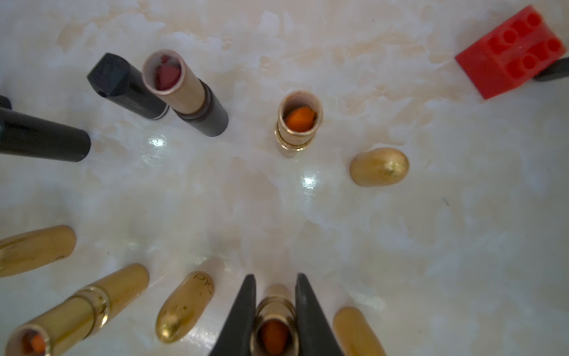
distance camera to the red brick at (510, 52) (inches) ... 5.0
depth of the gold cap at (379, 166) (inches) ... 4.3
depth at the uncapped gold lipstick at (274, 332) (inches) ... 3.0
